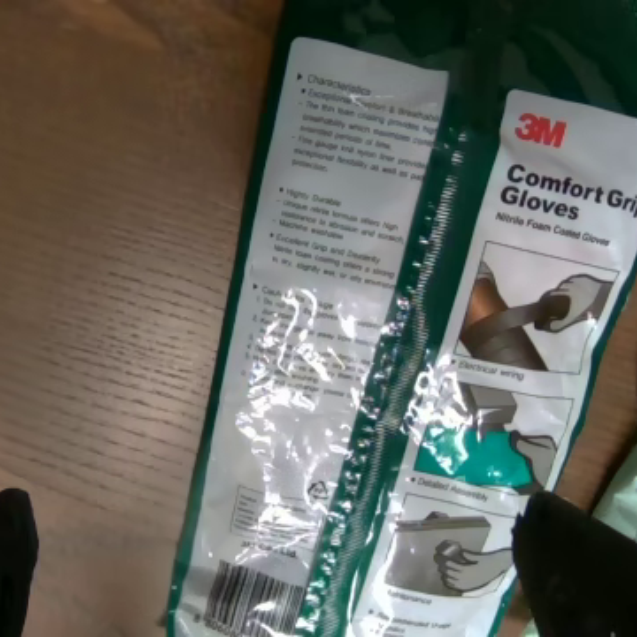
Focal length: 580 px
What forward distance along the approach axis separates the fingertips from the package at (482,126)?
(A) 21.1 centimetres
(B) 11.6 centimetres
B
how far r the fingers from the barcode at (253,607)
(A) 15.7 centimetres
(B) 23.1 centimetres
A
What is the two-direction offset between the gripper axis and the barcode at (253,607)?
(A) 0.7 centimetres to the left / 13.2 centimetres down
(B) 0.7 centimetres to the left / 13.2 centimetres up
A
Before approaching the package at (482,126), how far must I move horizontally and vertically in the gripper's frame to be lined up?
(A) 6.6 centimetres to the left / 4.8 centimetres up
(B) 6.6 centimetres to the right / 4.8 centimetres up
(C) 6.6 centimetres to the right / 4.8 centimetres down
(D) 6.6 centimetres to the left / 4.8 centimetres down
B
